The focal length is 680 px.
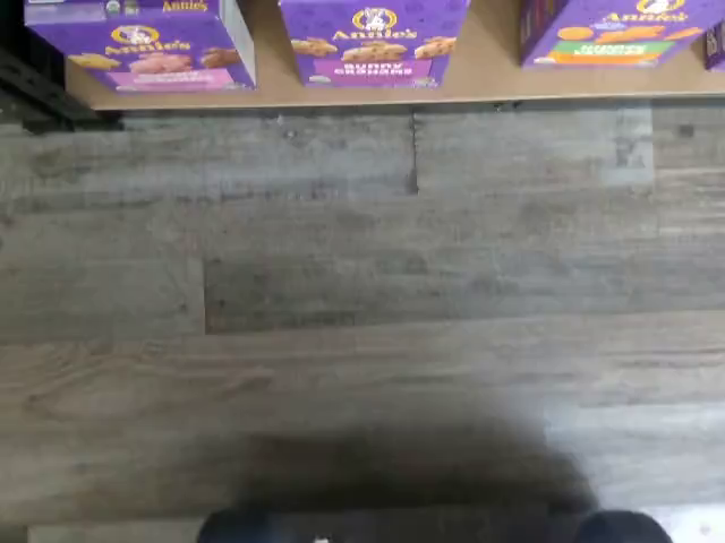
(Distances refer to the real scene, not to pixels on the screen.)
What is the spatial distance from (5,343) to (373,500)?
0.436 meters

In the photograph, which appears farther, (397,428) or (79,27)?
(397,428)

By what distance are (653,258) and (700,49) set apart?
8.64 inches

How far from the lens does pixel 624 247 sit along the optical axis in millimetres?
757

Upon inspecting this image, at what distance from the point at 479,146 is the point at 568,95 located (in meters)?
0.109

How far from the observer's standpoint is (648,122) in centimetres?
76.4

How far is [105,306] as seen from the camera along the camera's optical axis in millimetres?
752

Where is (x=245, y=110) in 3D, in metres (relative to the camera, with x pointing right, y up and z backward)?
(-0.141, 0.193, -0.760)

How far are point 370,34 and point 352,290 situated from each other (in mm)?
291

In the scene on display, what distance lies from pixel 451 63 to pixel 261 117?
218 mm

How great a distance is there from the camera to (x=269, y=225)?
75.5 cm

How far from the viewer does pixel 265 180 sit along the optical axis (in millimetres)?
758

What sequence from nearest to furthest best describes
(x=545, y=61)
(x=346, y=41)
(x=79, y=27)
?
1. (x=79, y=27)
2. (x=346, y=41)
3. (x=545, y=61)

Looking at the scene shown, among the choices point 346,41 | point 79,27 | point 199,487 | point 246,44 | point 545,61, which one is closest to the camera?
point 79,27

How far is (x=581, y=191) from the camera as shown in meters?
0.759

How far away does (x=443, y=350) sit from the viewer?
2.462 ft

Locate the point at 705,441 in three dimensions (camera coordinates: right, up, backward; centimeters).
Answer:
(36.3, -17.2, -75.0)

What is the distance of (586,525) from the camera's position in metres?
0.647

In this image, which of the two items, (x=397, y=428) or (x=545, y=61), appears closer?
(x=545, y=61)

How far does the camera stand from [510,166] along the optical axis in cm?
76.0

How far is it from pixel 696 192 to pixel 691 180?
15 mm

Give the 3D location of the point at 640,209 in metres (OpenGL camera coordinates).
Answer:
(0.297, 0.082, -0.759)

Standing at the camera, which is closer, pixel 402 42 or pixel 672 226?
pixel 402 42
